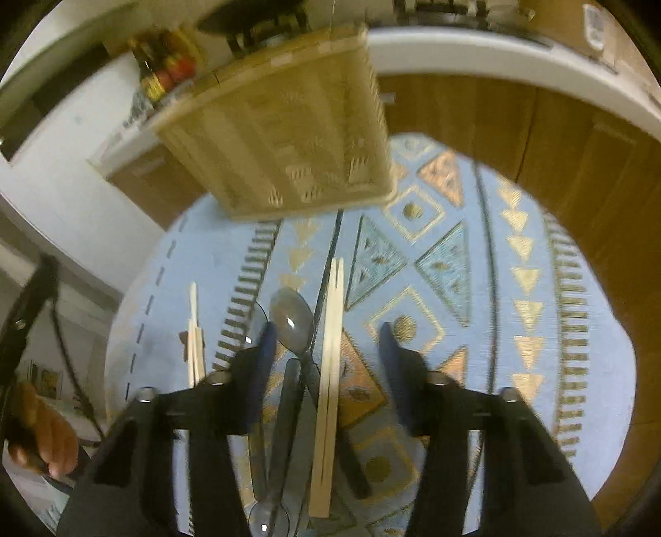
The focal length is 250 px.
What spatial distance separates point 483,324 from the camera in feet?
0.496

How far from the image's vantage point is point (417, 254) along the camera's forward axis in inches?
7.48

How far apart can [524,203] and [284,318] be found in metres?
0.236

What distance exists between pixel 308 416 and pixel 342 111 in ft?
0.688

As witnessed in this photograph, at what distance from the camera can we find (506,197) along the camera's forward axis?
0.185m

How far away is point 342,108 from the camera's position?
0.465ft

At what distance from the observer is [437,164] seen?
22.4 cm

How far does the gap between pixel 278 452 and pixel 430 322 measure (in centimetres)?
14.8

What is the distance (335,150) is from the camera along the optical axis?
17.5 cm

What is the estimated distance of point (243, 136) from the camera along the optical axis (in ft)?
0.536

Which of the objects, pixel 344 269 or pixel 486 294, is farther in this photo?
pixel 344 269

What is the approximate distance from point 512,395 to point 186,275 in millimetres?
306

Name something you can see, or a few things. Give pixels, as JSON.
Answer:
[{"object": "clear spoon", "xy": [291, 320]}]

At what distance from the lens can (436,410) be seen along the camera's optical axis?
6.4 centimetres

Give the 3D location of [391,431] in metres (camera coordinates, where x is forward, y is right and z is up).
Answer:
(0.139, 0.041, -0.107)

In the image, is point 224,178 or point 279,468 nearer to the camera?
point 279,468

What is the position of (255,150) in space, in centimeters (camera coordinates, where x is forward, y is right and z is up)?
(17.6, -5.7, 9.2)

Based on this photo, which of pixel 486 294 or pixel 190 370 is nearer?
pixel 486 294
